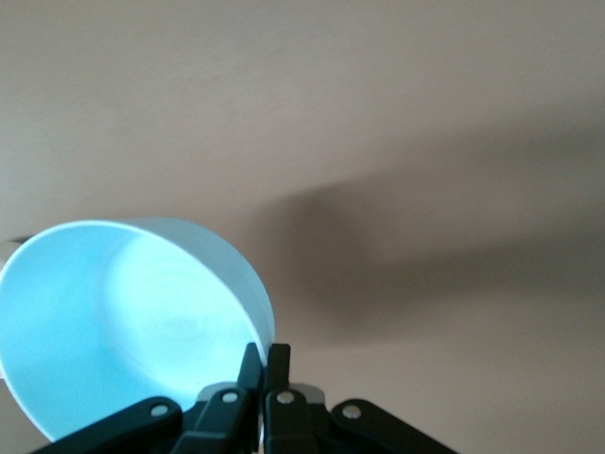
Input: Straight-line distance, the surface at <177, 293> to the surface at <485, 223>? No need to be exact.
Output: around 19cm
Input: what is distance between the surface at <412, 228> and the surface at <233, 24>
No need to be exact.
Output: around 18cm
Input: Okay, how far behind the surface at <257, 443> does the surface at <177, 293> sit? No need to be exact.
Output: around 6cm
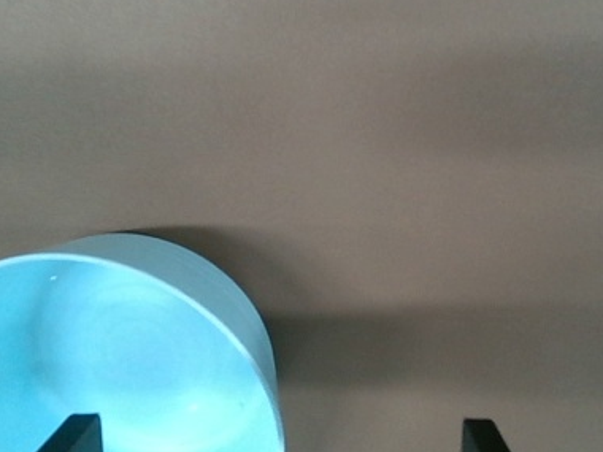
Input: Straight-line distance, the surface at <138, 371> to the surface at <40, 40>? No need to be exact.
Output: around 12cm
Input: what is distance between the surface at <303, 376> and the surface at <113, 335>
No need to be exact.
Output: around 7cm
